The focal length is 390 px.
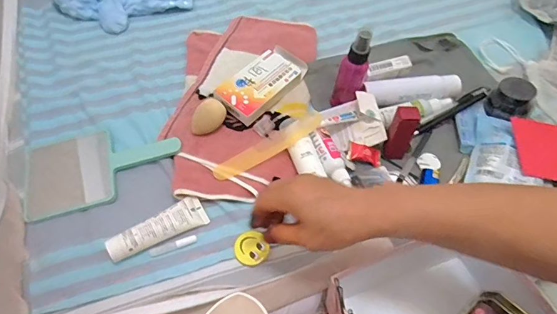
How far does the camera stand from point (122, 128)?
584 mm

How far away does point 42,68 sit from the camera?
65.7cm

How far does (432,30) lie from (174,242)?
0.559 meters

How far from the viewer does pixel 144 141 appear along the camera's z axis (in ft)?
1.861

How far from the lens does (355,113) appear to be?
575 millimetres

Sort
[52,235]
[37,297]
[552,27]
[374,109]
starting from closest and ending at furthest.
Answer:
[37,297], [52,235], [374,109], [552,27]

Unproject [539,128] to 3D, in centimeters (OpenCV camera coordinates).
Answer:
(36.0, -4.0, 55.0)

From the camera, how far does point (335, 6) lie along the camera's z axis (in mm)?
754

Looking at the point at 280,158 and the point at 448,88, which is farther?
the point at 448,88

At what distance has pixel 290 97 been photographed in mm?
605

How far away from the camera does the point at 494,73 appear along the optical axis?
2.163 ft

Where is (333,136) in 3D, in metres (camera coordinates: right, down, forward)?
(0.079, -0.029, 0.575)

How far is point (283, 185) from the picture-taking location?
1.304ft

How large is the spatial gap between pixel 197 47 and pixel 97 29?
0.200 metres

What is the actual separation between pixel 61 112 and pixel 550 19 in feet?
2.730

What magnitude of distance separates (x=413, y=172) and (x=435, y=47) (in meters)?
0.264

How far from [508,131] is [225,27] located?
1.597 ft

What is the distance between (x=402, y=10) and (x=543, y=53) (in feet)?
0.812

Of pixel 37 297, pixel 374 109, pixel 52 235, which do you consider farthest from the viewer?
pixel 374 109

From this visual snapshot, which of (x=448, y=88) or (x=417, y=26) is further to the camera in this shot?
(x=417, y=26)

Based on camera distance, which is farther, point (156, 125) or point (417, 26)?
point (417, 26)

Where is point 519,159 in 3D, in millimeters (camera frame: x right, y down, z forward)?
(317, 3, 525)

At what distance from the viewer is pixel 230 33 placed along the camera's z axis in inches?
26.86
